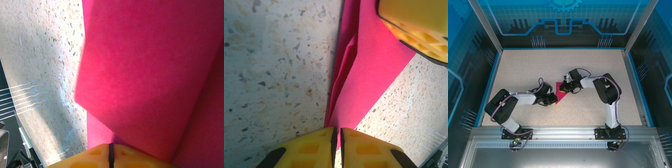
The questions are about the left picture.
direct distance the paper at (156, 61)–the spot at pixel (147, 114): 0.9 inches
measured depth of the paper at (156, 61): 2.3 inches
the spot at pixel (31, 110) z-depth: 12.0 inches
est. distance the spot at pixel (102, 16) to the spot at pixel (32, 31): 4.7 inches
